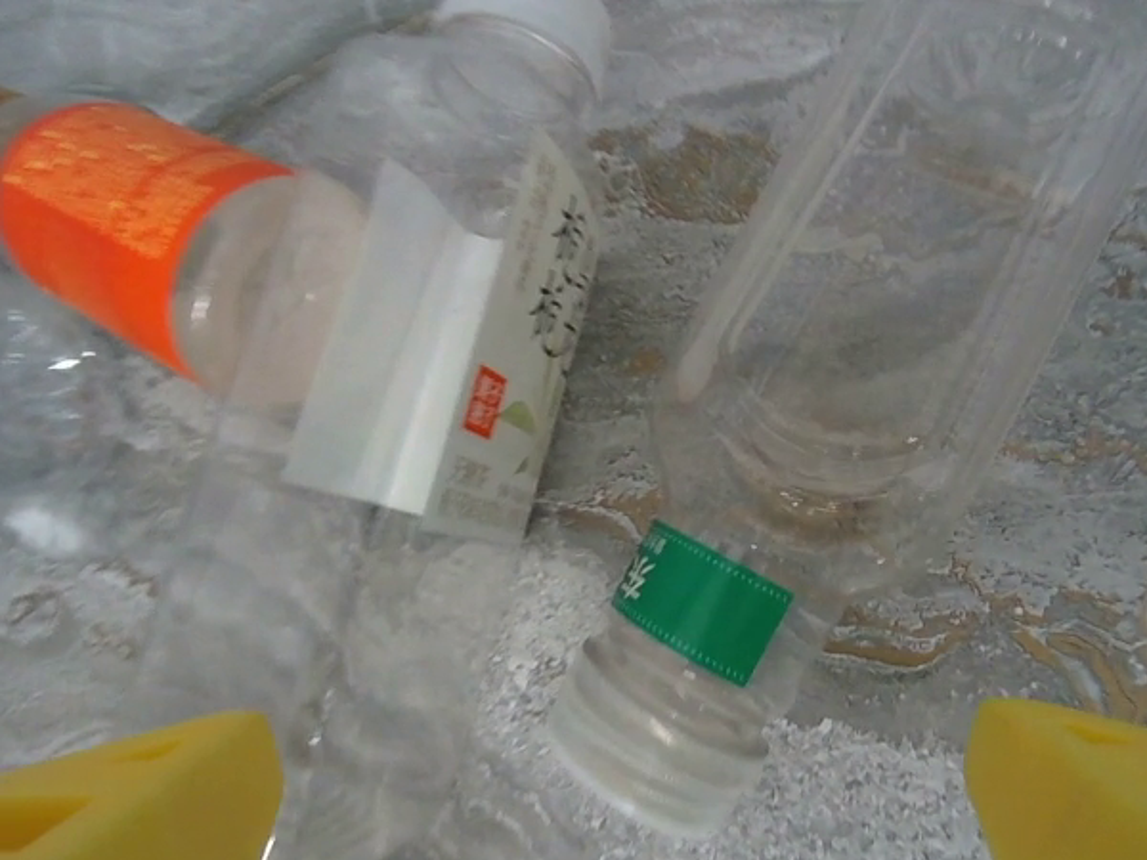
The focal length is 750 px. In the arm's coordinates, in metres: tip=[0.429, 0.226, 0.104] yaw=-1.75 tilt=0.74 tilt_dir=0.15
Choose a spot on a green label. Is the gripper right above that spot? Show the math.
Green label: at (691, 597)
Going straight down, the gripper lands at: (681, 716)
Error right in the image ≈ 0.003 m
Error up in the image ≈ 0.020 m
Image right, in the arm's axes = (cos(yaw), sin(yaw)) = (cos(-1.75), sin(-1.75)) = (-0.178, -0.984)
Image up, in the arm's axes = (-sin(yaw), cos(yaw)) = (0.984, -0.178)
Move = error right * image right + error up * image up = 0.003 * (-0.178, -0.984) + 0.020 * (0.984, -0.178) = (0.019, -0.007) m
Target = tip + move = (0.429, 0.226) + (0.019, -0.007) = (0.448, 0.219) m
Length of the move = sqrt(0.019^2 + (-0.007)^2) = 0.02025 m
Lined up (within 0.02 m)? 0.02025 >= 0.02, so no
